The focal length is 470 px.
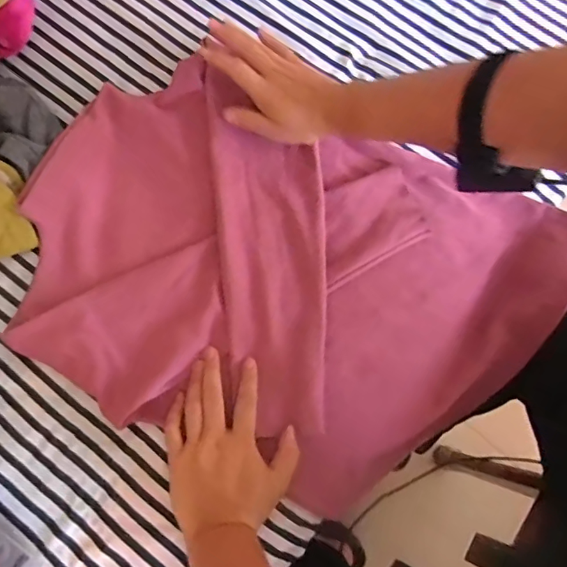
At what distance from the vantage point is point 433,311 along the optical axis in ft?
1.76

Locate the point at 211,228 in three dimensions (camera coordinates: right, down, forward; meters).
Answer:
(-0.083, -0.063, 0.519)

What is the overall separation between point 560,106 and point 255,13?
1.336 feet

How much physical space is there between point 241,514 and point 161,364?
155mm

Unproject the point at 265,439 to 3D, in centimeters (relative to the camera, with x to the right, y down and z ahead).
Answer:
(-2.1, 15.4, 47.5)

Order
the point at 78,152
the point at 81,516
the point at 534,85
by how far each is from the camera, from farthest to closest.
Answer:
the point at 78,152
the point at 81,516
the point at 534,85

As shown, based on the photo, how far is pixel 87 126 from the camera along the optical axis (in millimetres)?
508

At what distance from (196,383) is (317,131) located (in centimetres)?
29.6

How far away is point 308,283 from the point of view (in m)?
0.51

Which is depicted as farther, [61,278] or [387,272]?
[387,272]

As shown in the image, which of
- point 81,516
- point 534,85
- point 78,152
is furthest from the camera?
point 78,152

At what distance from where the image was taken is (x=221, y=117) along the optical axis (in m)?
0.53

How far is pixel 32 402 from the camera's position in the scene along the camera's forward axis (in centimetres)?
46.3

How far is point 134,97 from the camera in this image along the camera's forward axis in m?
0.53

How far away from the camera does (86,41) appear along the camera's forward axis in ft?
1.83

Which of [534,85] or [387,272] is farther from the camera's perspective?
[387,272]

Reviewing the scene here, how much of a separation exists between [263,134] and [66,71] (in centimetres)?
26.8

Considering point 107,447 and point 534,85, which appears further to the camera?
point 107,447

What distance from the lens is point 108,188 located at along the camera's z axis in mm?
509

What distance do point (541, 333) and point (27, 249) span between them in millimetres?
561

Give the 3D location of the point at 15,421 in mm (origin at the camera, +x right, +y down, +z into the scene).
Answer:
(-276, 142, 456)

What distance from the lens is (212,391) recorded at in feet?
1.56

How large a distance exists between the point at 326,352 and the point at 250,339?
80 mm
